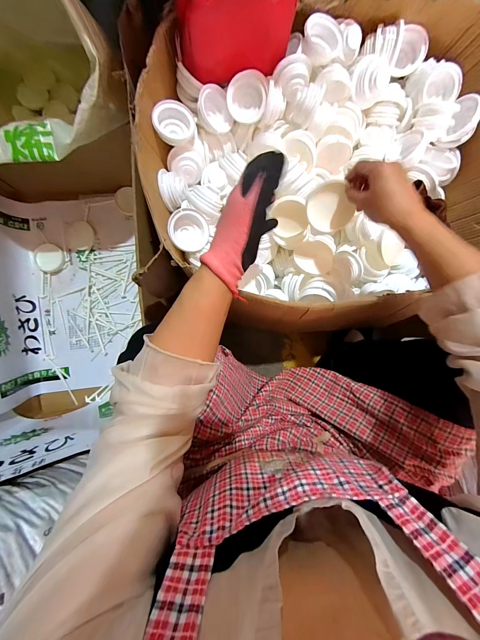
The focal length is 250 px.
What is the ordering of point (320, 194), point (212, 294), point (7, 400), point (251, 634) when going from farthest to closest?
point (7, 400)
point (320, 194)
point (212, 294)
point (251, 634)

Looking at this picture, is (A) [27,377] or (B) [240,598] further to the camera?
(A) [27,377]

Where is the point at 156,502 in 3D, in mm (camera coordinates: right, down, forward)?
(-72, 157, 218)

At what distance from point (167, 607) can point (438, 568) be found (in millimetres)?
170

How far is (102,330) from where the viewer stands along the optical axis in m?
0.769

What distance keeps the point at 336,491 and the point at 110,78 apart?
2.295ft

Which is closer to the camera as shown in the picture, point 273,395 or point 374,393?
point 374,393

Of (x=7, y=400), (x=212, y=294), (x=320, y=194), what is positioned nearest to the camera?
(x=212, y=294)

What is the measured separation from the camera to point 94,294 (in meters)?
0.771

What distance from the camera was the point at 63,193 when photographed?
0.756 m

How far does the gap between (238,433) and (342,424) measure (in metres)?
0.177

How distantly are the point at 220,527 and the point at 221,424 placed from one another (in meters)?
0.182

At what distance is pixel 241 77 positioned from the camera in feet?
1.465

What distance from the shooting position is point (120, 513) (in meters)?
0.192

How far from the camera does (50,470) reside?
54.3 cm

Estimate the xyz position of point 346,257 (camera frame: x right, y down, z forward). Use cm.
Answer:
(21.7, -12.8, 51.9)

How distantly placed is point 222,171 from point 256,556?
0.558 metres

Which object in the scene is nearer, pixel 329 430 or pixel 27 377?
pixel 329 430

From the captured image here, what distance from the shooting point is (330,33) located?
441 millimetres

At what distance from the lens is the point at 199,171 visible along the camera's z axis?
1.657 feet

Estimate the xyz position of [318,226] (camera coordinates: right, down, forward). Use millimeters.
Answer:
(139, -164, 448)

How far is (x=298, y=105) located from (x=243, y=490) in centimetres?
59.5

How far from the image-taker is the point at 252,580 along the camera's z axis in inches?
6.89
